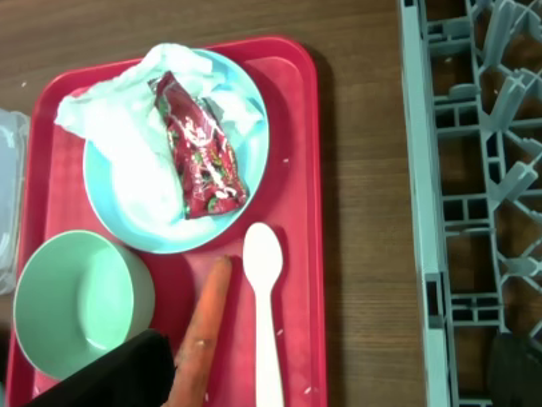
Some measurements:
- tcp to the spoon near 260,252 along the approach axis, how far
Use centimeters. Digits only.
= 23.1
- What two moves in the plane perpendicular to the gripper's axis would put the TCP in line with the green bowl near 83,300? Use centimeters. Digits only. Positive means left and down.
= [22.7, 18.5]
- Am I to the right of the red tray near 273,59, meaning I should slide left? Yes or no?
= yes
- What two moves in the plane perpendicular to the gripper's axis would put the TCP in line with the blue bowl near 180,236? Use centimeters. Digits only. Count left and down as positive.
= [13.0, 12.1]
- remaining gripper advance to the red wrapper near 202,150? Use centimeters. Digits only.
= 28.1
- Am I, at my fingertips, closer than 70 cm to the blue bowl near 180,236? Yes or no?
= yes
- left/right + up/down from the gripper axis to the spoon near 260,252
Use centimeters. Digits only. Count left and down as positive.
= [5.5, 12.0]
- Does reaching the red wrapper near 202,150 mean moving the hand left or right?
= left
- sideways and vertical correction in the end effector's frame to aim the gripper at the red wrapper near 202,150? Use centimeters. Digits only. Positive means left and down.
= [10.9, 4.9]
